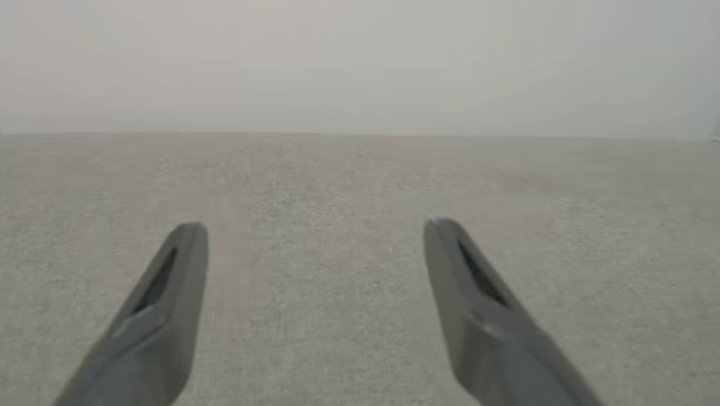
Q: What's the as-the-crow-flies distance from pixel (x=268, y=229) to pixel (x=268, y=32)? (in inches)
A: ~12.3 in
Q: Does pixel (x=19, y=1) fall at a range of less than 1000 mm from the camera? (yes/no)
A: yes
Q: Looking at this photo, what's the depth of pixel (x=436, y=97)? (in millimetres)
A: The camera is 657 mm from pixel (x=436, y=97).
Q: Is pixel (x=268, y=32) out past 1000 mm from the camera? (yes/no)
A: no
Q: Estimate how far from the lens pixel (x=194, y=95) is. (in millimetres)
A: It's 584 mm away.
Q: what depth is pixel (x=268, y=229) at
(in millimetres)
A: Roughly 324 mm.
